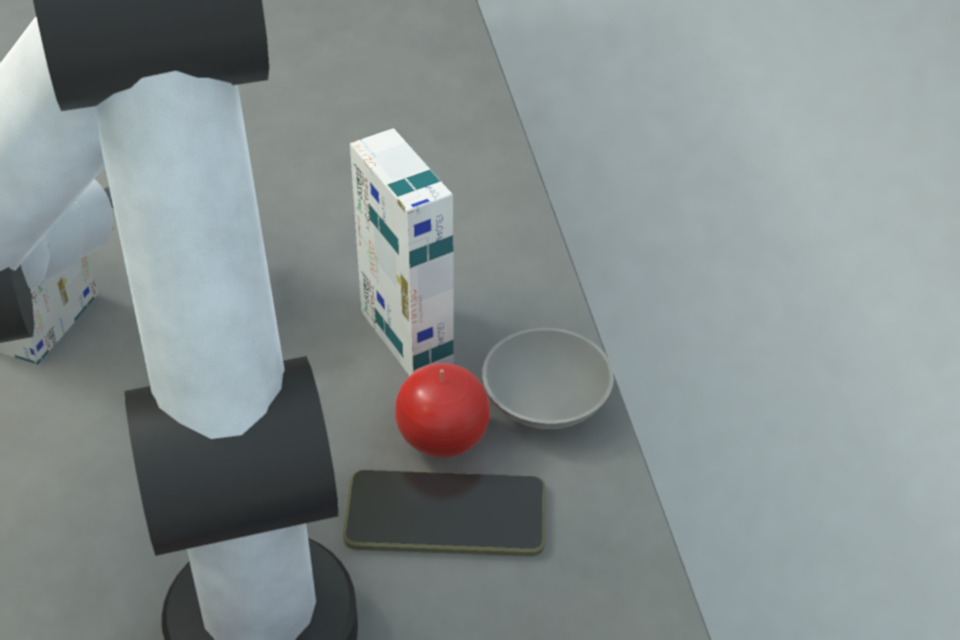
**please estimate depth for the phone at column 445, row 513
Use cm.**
101.3 centimetres.

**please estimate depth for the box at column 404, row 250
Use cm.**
102.7 centimetres.

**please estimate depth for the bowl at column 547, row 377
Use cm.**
111.6 centimetres.

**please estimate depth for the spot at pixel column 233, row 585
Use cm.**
84.5 centimetres.

